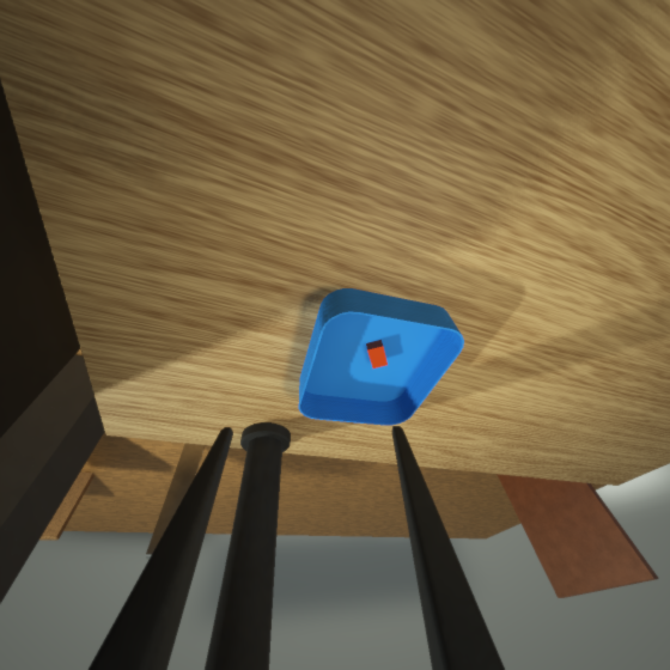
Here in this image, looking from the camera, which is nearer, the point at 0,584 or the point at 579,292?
the point at 579,292

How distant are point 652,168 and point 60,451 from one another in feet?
6.381

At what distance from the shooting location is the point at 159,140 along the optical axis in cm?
22.7

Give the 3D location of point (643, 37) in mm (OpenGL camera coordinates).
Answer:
(228, 220, -207)

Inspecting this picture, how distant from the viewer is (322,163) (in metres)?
0.245

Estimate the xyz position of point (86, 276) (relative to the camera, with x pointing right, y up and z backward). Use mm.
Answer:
(-265, 62, -298)

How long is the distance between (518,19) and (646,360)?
21.07 inches

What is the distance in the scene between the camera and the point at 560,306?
372mm

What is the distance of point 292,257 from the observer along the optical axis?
0.300 metres

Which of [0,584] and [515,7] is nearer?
[515,7]

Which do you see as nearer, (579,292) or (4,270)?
(579,292)

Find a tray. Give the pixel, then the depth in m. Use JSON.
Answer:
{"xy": [349, 365], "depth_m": 0.413}

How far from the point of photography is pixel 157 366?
39.2 centimetres

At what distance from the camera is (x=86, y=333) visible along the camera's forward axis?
0.346 meters

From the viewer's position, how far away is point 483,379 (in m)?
0.463

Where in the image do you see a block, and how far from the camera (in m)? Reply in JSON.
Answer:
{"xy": [377, 354], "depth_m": 0.383}

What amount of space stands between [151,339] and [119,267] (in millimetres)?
101

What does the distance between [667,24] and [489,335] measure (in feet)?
0.981

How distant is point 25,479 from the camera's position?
1.114m
